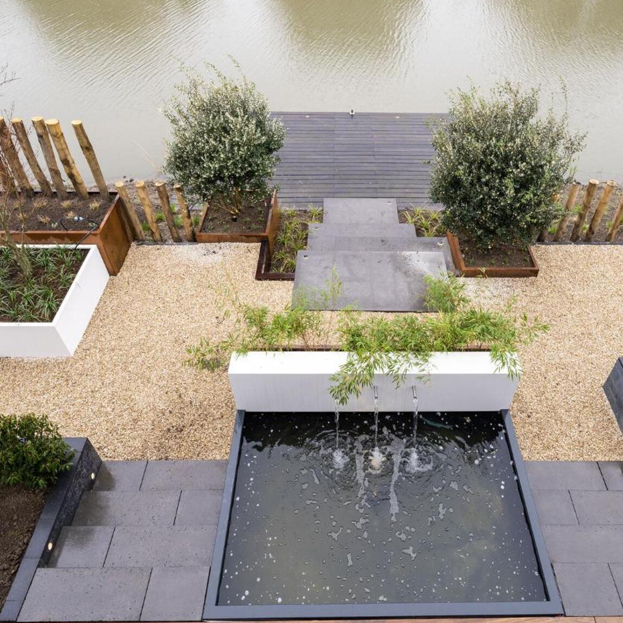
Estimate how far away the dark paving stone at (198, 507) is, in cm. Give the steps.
Endpoints: (177, 509), (221, 509)
Real span ≈ 35.3 cm
Apparent span = 221 − 177 = 44 px
Focal length ≈ 540 px
Distance = focal length × real span / apparent span = 540 × 35.3 / 44 = 433.2 cm
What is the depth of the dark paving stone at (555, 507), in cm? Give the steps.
Endpoints: (533, 490), (577, 523)
Real span ≈ 44.9 cm
Apparent span = √((577 − 533)² + (523 − 490)²) = 55 px
Distance = focal length × real span / apparent span = 540 × 44.9 / 55 = 440.8 cm
